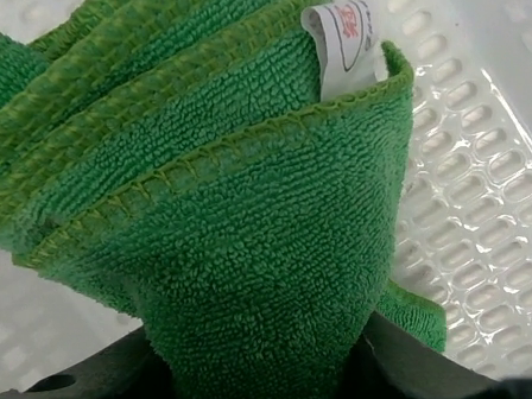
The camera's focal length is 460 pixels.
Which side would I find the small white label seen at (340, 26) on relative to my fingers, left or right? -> right
